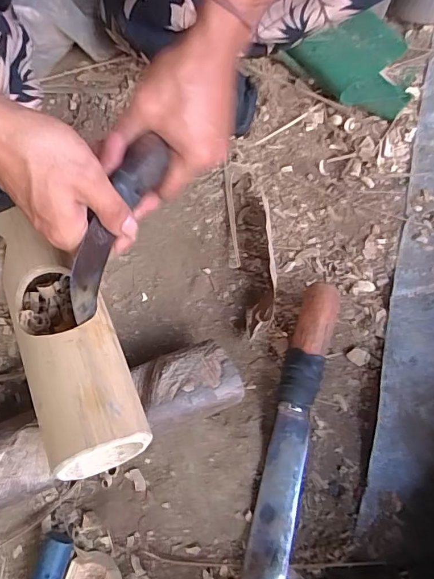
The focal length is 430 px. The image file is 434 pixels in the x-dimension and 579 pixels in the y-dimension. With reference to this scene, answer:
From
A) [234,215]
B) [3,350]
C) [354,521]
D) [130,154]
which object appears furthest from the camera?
[234,215]

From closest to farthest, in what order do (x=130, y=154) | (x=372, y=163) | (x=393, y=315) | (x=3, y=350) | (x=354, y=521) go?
(x=130, y=154)
(x=354, y=521)
(x=3, y=350)
(x=393, y=315)
(x=372, y=163)

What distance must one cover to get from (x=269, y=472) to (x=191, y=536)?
0.304ft

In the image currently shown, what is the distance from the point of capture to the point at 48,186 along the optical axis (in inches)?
10.68

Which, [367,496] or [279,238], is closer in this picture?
[367,496]

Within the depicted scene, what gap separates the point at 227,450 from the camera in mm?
399

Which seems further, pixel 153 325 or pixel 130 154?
pixel 153 325

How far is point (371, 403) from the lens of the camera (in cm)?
43.9

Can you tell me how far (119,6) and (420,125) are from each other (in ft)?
1.311

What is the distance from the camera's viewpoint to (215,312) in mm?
487

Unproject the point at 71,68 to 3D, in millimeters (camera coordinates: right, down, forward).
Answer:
(-203, -300, 628)

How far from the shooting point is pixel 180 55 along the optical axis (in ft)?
1.095

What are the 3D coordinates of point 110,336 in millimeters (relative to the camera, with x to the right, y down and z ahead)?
(-86, 38, 335)

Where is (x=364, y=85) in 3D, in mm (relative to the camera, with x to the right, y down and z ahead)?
(185, -256, 632)

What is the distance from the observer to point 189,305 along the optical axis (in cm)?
49.0

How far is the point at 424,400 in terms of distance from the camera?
444mm

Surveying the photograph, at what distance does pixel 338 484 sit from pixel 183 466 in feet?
0.479

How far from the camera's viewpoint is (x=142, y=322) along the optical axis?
0.471m

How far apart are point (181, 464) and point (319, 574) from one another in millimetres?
153

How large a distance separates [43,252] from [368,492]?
361 millimetres

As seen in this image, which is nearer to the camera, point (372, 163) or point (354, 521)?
point (354, 521)

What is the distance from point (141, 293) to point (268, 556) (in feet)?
0.964

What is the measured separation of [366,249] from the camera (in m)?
0.540
